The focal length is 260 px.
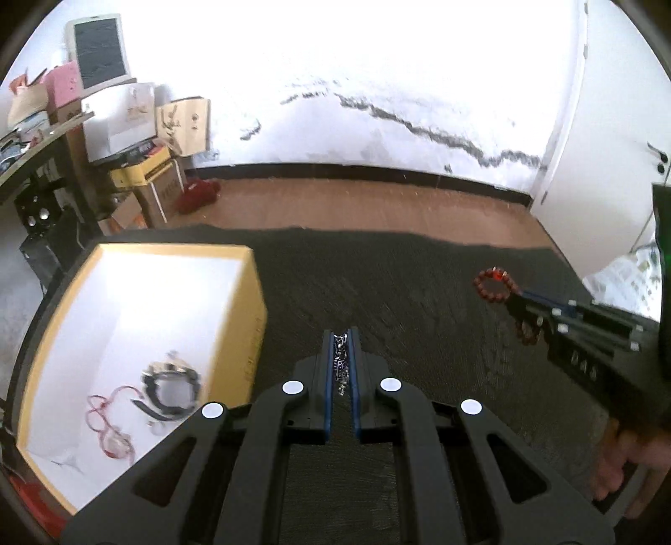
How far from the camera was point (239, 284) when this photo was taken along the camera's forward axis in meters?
0.208

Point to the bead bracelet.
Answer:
[495,286]

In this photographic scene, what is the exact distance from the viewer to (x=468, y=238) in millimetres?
1198

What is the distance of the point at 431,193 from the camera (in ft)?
4.866

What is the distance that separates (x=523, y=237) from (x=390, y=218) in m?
0.866

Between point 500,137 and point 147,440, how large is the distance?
76.43 inches

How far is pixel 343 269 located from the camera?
37.4 cm

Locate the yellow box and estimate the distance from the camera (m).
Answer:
[257,318], 0.268 m

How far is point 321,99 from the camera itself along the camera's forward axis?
3.812 ft

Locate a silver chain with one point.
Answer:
(341, 364)

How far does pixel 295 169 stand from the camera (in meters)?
1.463

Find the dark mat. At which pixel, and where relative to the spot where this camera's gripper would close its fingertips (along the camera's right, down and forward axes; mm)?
(398,286), offset (88, -16, 227)

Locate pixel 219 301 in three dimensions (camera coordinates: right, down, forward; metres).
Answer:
(-0.150, 0.037, 0.304)

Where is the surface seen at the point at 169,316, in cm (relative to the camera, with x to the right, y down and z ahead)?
(-22.7, 5.9, 29.3)

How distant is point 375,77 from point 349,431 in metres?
1.474

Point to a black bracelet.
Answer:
(170, 387)

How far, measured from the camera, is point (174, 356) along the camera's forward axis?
0.837 feet

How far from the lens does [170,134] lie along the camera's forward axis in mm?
1083

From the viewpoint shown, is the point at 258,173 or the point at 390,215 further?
the point at 258,173

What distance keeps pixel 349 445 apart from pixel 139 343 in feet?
0.944

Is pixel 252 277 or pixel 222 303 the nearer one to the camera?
pixel 252 277

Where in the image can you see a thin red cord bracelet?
(105, 425)

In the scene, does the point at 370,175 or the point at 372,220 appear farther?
the point at 370,175
